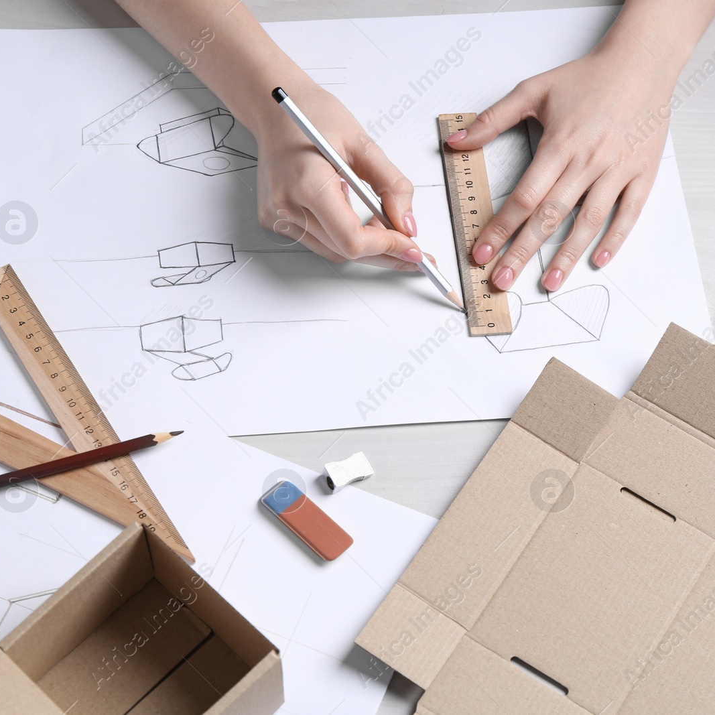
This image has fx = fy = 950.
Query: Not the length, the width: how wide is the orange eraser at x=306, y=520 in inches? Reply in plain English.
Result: Looks like 0.9 inches.
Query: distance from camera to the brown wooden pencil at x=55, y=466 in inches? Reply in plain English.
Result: Depth: 23.9 inches.
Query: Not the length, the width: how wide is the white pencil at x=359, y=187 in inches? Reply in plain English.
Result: Roughly 0.3 inches.
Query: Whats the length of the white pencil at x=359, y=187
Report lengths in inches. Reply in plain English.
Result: close to 7.6 inches
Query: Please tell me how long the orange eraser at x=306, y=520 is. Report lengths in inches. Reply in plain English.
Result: 2.4 inches or so.
